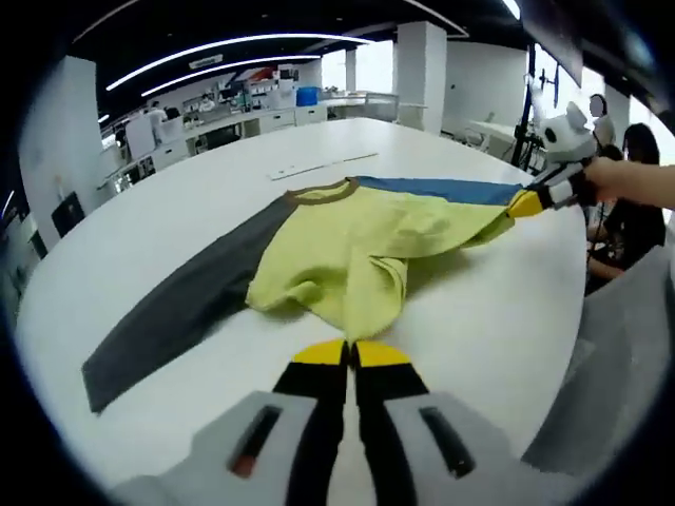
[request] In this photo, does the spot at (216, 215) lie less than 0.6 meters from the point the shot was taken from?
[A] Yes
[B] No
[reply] A
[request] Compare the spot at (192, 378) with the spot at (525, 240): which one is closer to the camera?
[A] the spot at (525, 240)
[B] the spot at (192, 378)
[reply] B
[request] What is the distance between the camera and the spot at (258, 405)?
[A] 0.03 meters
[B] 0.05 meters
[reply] B
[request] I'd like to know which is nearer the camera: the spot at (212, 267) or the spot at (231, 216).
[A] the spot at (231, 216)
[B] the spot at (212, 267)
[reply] B
